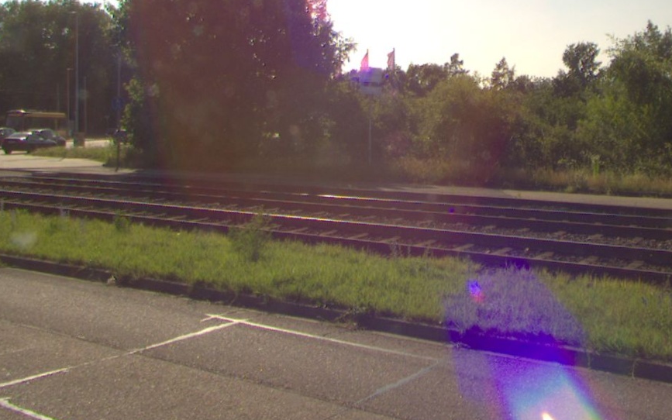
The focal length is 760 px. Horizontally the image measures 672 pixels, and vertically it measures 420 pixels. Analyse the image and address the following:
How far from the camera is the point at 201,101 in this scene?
34.0 meters

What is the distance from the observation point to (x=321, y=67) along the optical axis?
3000 cm

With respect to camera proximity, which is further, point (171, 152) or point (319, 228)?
point (171, 152)

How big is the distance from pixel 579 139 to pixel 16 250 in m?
17.5

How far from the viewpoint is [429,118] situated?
28196mm

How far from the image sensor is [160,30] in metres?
32.6

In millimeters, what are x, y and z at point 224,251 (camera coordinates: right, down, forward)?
(-1305, 455, 9270)

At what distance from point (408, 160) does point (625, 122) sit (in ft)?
23.4

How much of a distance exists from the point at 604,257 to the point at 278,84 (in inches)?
876

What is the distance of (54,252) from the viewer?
942 cm

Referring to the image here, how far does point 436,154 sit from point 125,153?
16.6m

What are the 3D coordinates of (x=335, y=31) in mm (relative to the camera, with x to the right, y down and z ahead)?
(-28, -6738, 29559)

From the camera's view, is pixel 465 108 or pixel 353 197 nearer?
pixel 353 197

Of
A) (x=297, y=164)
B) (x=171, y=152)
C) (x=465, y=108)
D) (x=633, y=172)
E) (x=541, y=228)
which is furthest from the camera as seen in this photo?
(x=171, y=152)

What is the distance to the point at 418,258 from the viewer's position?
9.25 metres

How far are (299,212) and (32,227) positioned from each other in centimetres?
559

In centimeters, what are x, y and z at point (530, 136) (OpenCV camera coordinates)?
(609, -218, 2330)

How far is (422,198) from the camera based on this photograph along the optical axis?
17.5 m

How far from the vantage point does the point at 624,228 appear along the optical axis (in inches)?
466

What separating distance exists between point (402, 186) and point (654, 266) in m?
13.0

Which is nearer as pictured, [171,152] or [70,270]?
[70,270]

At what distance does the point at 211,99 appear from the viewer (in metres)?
32.5

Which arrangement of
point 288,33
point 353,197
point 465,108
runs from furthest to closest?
point 288,33
point 465,108
point 353,197
